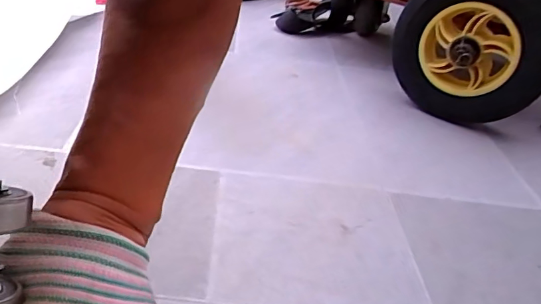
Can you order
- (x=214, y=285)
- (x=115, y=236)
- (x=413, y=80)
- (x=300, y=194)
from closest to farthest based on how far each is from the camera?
(x=115, y=236), (x=214, y=285), (x=300, y=194), (x=413, y=80)

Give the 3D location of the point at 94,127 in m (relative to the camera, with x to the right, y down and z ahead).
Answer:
(-0.106, -0.015, 0.263)

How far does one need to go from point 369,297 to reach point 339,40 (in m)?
0.712

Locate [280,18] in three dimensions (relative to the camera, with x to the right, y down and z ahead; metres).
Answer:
(0.019, -0.280, 0.967)

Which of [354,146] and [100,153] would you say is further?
[354,146]

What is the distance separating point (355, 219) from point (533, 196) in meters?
0.245

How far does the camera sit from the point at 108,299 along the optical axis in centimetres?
22.3

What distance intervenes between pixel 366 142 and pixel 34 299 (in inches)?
20.94

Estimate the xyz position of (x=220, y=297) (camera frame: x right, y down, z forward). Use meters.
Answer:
(-0.043, 0.127, 0.392)

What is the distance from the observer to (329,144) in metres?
0.639

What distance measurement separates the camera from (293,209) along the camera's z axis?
1.670ft

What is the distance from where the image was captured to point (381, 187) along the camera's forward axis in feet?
1.875

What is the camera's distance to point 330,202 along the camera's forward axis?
1.737 feet

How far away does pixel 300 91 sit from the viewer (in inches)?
30.92

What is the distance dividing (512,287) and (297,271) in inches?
8.51

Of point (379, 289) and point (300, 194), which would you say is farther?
point (300, 194)

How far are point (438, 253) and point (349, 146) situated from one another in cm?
19.9

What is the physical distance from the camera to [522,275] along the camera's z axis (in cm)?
48.6

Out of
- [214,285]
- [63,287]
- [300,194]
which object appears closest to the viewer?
[63,287]

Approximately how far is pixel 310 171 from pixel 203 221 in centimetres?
16.8

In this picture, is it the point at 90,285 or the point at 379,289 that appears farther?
the point at 379,289

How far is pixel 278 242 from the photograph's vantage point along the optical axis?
0.463m

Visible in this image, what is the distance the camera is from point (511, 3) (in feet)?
1.994
